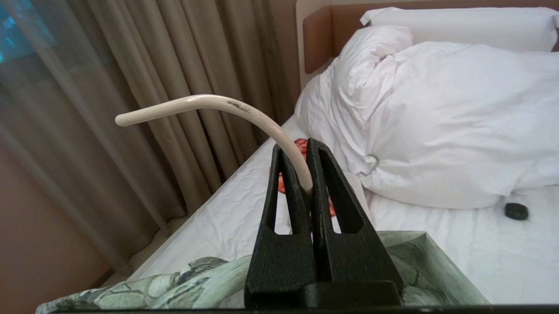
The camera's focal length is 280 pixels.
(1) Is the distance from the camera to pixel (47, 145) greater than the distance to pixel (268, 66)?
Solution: no
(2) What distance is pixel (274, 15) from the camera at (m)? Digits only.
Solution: 1.91
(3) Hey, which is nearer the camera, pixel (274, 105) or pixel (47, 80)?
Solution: pixel (47, 80)
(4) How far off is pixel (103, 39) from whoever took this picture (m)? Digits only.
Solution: 1.38
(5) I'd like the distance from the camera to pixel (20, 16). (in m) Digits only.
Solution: 1.12
